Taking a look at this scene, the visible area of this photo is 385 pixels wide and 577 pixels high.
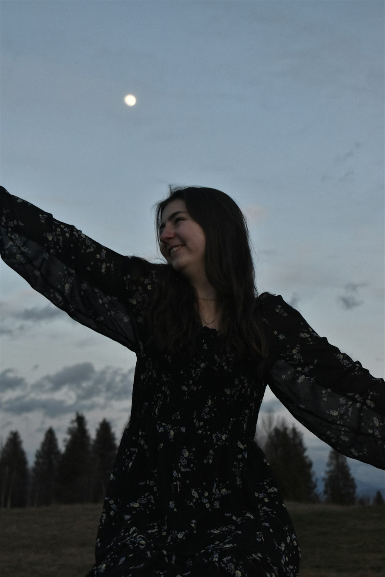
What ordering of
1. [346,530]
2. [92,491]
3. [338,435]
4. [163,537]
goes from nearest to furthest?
1. [163,537]
2. [338,435]
3. [346,530]
4. [92,491]

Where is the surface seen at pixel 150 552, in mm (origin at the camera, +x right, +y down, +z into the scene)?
(-169, 1063, 2385)

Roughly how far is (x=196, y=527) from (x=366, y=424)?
100 cm

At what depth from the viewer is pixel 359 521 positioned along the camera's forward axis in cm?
1005

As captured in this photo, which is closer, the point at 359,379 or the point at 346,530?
the point at 359,379

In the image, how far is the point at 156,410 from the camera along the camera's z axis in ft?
9.36

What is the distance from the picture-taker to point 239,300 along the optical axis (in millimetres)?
3023

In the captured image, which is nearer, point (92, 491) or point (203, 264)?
point (203, 264)

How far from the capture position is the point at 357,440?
9.80 feet

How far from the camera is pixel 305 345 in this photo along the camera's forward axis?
3045 millimetres

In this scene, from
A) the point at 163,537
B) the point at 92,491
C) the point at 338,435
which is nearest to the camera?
the point at 163,537

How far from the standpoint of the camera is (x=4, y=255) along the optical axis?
120 inches

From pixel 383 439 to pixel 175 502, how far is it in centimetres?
108

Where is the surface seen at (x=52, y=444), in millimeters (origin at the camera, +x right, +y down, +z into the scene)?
(-11006, 12311, 46844)

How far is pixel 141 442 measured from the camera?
112 inches

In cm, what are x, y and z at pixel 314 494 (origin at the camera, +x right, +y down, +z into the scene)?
(431, 729, 2100)

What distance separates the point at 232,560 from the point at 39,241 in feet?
5.82

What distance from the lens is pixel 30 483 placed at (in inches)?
1734

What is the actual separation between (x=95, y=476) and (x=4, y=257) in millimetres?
36084

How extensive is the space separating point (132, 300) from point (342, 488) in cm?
3865

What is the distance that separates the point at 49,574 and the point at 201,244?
5905 millimetres

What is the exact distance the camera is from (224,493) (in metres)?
2.78

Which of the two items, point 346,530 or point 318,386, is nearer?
point 318,386
